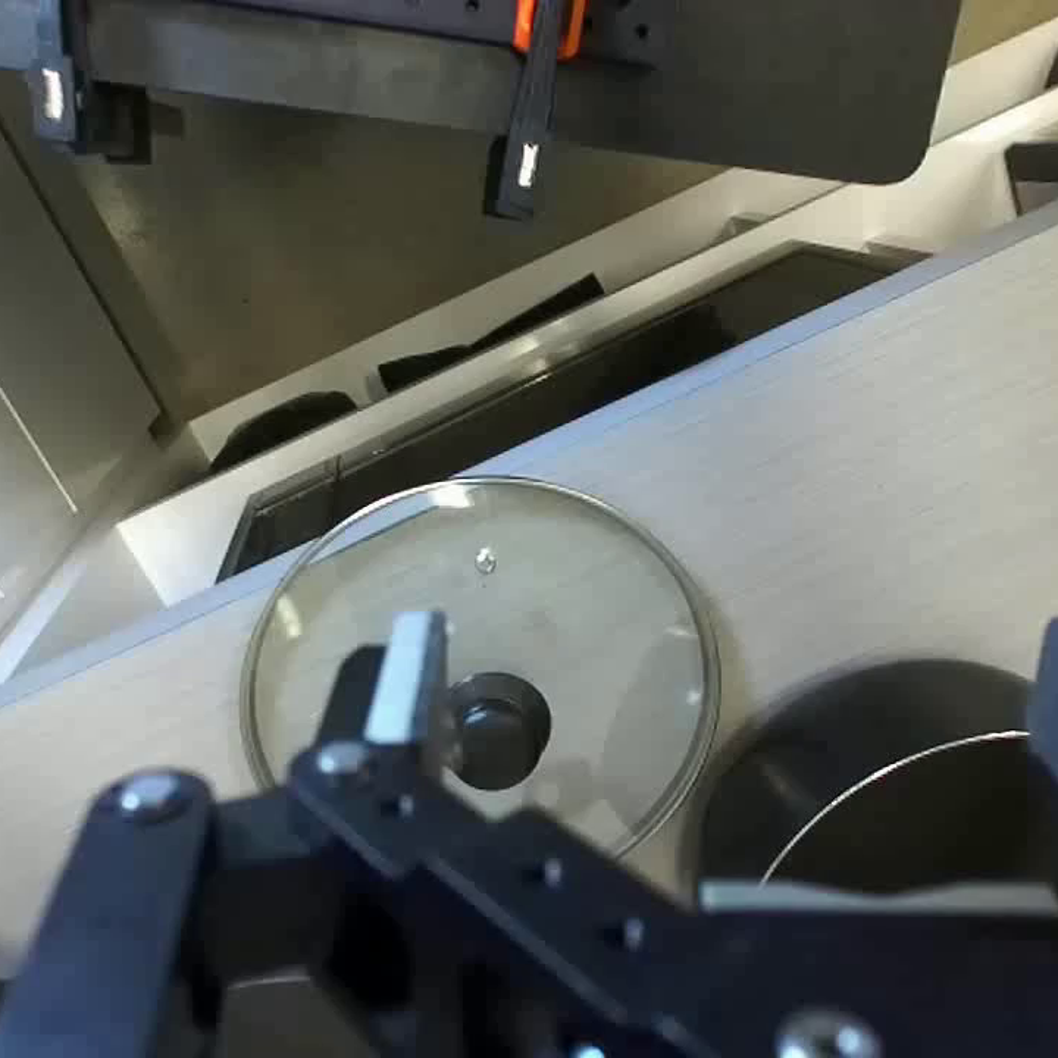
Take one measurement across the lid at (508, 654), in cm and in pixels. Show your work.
Real span ≈ 23.8 cm
Opposite edges: (267, 606), (714, 695)
Span in pixels = √((714 − 267)² + (695 − 606)²) = 456 px
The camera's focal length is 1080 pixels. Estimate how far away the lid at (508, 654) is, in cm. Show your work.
Distance from the camera = focal length × real span / span in pixels = 1080 × 23.8 / 456 = 56.4 cm
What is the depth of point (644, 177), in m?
1.340
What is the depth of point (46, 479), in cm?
94.8
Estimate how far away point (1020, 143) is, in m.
0.891
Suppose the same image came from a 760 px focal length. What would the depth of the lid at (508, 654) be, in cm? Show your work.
Distance from the camera = focal length × real span / span in pixels = 760 × 23.8 / 456 = 39.7 cm
